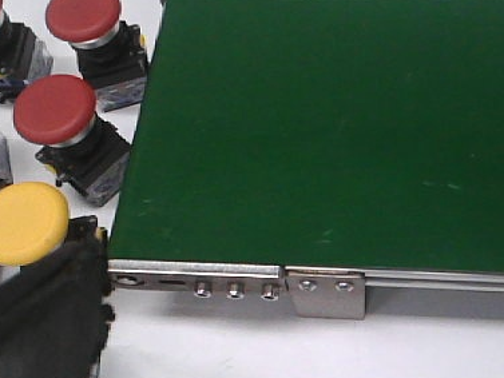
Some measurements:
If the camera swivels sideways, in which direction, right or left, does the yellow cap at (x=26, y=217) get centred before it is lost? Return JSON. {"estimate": "left"}
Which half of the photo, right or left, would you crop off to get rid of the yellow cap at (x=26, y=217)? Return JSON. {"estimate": "left"}
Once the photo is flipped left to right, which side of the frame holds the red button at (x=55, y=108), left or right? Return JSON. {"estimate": "right"}
